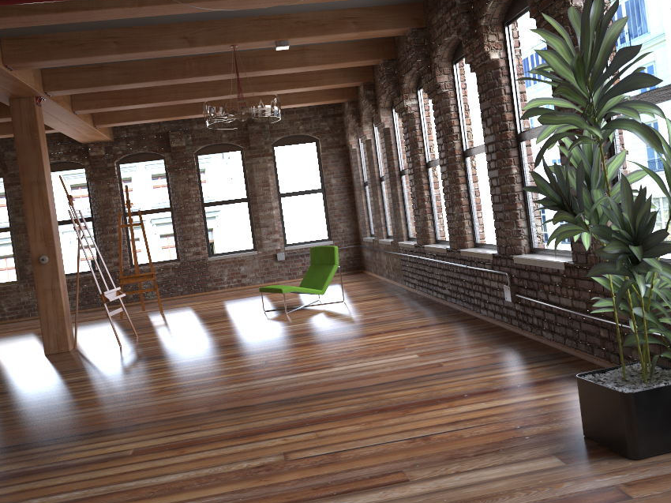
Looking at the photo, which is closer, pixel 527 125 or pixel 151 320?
pixel 527 125

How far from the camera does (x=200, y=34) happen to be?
7.15m

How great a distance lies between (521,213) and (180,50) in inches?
152

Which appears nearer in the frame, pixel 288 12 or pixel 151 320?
pixel 288 12

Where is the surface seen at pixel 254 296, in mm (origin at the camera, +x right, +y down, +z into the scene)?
(-1375, 762, 11952)

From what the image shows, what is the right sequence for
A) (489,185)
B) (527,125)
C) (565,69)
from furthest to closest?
(489,185) → (527,125) → (565,69)

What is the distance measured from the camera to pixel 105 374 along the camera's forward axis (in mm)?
6782

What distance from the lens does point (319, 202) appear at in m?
13.9

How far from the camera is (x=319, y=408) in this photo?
183 inches

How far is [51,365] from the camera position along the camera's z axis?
7675 millimetres

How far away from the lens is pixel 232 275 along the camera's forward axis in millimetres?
13551

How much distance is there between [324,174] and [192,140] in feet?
8.57

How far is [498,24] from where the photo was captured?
19.5ft

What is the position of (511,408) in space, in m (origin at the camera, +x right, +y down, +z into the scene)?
(1.03, 0.92, 4.10)

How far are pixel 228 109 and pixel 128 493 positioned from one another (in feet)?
14.0

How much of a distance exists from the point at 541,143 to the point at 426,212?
3.41 m

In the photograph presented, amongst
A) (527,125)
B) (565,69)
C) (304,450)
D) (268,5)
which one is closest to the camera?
(565,69)

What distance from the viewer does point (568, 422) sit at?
3.73 m

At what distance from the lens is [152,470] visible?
388cm

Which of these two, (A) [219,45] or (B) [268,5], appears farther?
(A) [219,45]

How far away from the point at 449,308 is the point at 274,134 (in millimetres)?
6711

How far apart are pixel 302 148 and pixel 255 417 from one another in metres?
9.70

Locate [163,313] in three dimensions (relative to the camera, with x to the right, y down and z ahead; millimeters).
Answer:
(-2715, 984, 11155)
